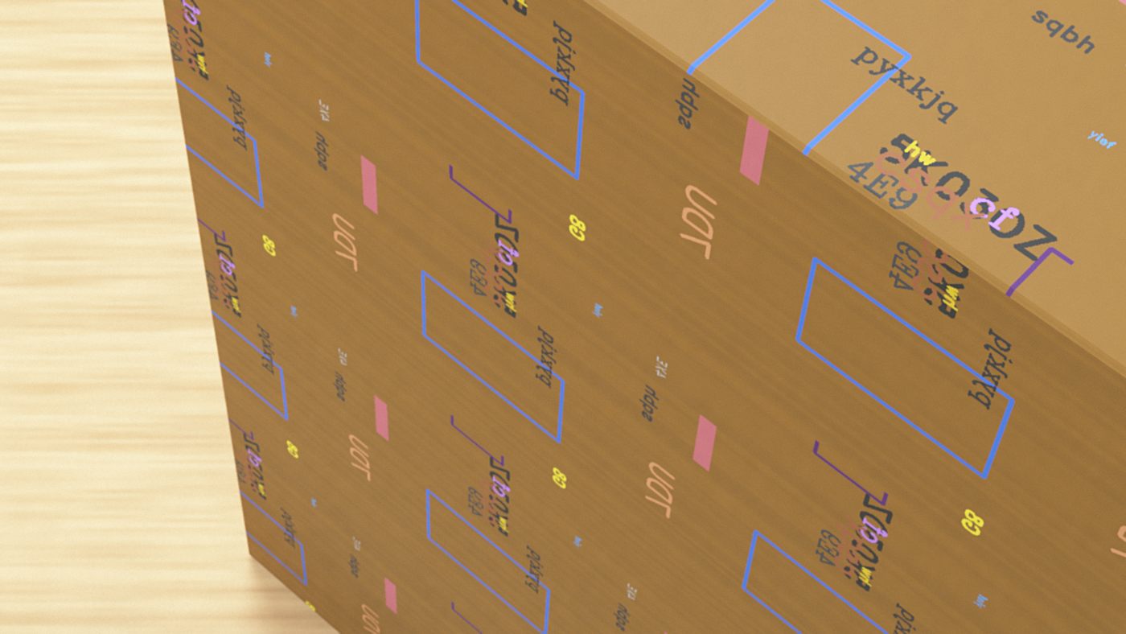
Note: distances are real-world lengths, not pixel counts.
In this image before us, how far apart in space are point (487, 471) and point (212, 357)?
0.631ft

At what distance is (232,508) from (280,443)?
0.081 m

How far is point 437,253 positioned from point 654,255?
6.3cm

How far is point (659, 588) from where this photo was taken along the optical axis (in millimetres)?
420

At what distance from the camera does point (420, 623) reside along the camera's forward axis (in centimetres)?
52.3

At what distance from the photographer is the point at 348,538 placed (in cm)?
52.2

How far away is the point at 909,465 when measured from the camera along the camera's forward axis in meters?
0.333

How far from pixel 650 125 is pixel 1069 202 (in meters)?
0.061

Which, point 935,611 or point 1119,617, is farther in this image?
point 935,611

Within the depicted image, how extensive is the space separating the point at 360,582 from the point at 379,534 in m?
0.032

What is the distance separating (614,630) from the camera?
0.447m

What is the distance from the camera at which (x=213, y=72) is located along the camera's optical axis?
1.365ft

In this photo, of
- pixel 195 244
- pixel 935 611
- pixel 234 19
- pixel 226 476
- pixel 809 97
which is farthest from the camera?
pixel 195 244

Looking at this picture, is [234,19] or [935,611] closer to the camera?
[935,611]

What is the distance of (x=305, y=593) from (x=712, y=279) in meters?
0.257

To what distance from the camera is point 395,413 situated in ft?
1.497

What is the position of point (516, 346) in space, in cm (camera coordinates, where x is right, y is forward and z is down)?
(-0.8, 39.9, 0.5)

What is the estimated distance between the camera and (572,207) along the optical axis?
35.5cm

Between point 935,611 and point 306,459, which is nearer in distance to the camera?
point 935,611

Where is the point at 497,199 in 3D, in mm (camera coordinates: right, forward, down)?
(-11, 370, -19)

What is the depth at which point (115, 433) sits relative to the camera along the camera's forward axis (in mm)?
601

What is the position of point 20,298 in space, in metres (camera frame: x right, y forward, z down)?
(-0.148, 0.625, -0.005)

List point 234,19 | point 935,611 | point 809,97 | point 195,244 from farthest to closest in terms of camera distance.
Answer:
point 195,244 → point 234,19 → point 935,611 → point 809,97
